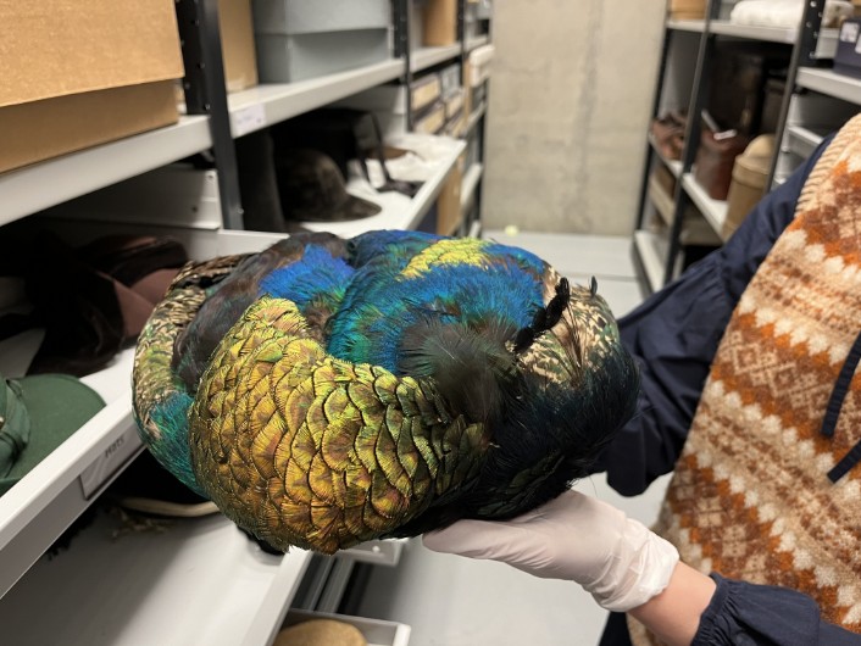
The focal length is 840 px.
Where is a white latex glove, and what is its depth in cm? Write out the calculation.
Pixel: (571, 547)
Edges: (427, 533), (673, 564)
Apparent size = sqrt((673 - 427)**2 + (564 - 533)**2) = 248 px
True size ~ 18.1 cm
Depth = focal length * true size / apparent size = 840 * 18.1 / 248 = 61.3 cm
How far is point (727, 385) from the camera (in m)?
0.689
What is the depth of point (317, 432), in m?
0.391
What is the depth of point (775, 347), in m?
0.659
